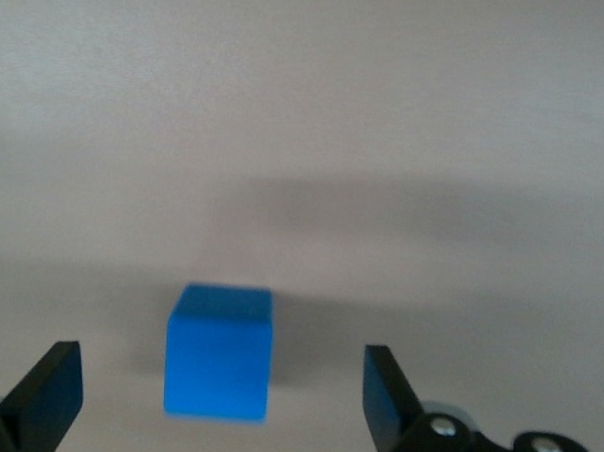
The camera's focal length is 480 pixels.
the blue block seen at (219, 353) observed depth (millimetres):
220
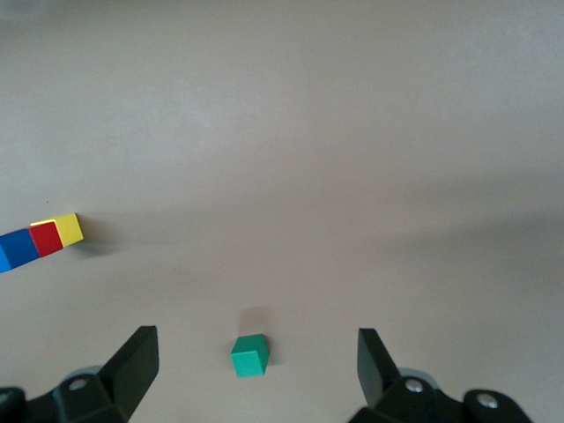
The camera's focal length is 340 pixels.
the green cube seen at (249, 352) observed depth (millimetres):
565
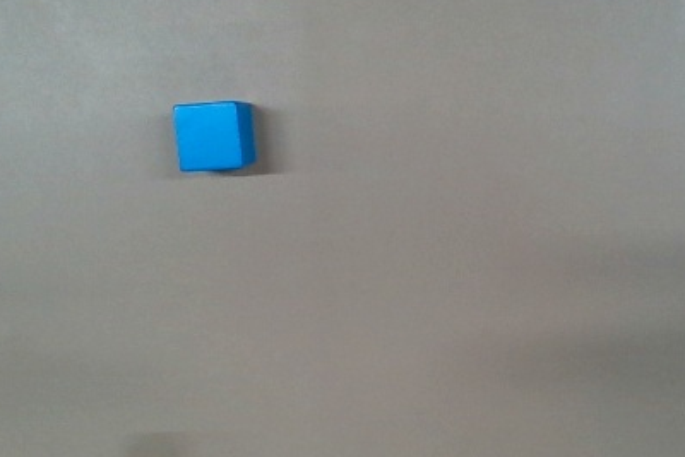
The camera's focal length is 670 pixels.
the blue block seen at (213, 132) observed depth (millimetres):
489
